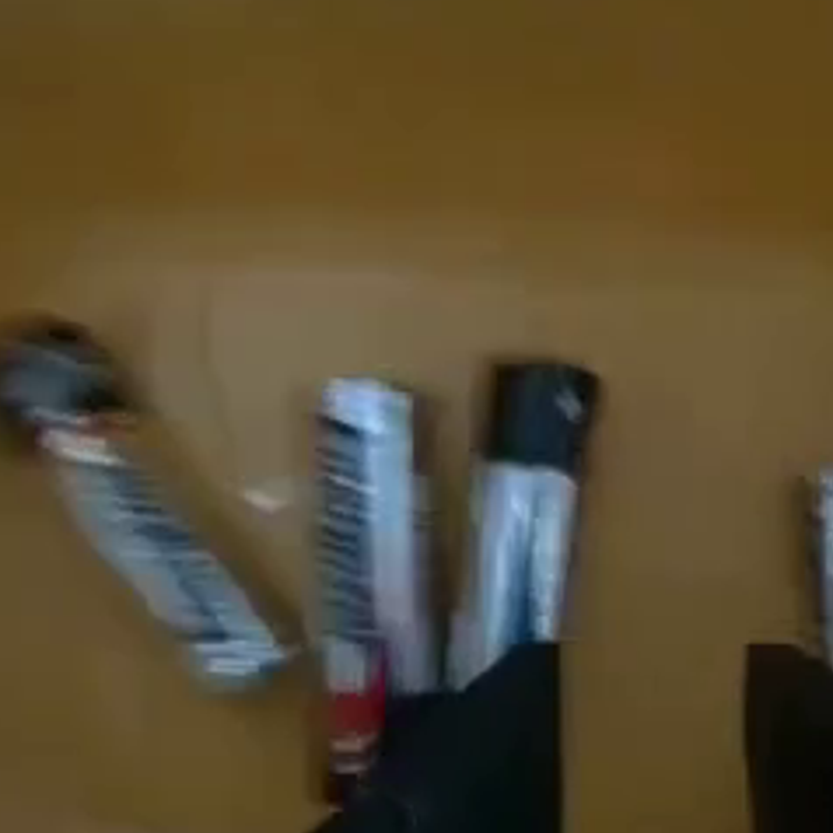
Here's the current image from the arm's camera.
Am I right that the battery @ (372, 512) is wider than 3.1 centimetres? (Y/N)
N.

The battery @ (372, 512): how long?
Roughly 41 millimetres.

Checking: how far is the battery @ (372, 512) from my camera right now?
Roughly 133 millimetres.

